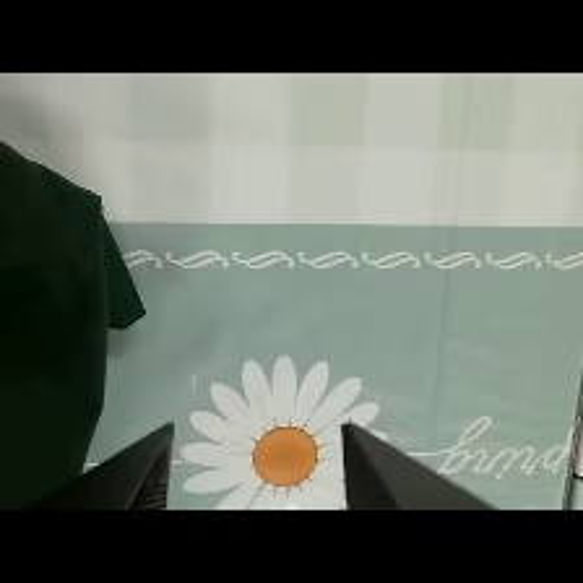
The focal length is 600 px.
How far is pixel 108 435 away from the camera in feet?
1.103

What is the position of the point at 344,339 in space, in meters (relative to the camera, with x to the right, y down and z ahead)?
(0.052, 0.008, 0.341)

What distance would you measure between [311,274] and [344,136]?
0.075m

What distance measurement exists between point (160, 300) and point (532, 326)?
217 millimetres

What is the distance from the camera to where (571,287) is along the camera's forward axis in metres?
0.349

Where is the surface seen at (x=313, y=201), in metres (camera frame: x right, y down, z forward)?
(0.033, -0.067, 0.323)

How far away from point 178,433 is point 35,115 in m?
0.184

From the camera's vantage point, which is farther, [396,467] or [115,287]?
[115,287]

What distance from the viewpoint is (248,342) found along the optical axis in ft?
1.099

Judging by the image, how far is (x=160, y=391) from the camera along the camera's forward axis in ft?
1.098

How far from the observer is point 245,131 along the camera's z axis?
311mm

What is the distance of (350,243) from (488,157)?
3.48 inches

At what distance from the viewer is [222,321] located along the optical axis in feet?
1.085

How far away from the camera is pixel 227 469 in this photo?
0.349m

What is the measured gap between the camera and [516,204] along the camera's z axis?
33.5 cm

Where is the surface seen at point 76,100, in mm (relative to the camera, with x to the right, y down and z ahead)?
(-88, -112, 298)

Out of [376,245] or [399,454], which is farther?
[376,245]

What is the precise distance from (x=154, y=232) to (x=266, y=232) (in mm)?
60

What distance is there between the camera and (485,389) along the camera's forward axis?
357 mm

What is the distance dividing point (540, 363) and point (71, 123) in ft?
0.971
